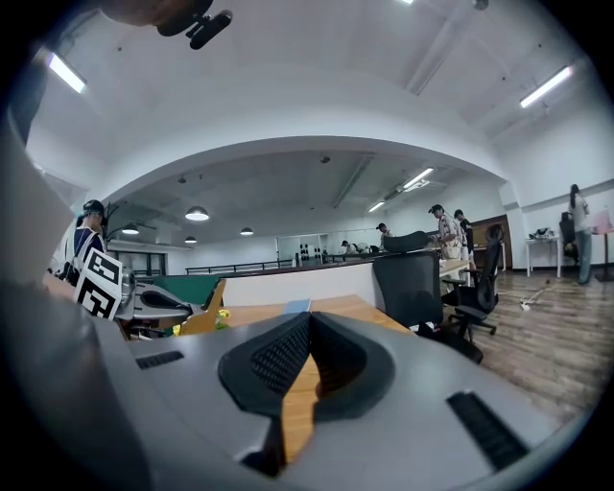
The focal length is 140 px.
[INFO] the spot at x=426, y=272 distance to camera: 35.4 inches.
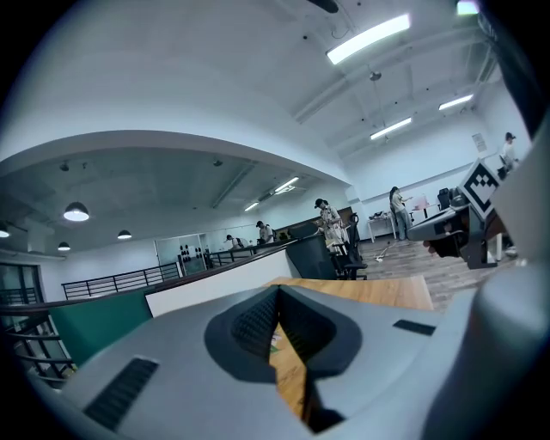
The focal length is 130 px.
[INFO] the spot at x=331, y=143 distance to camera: 133.9 inches.
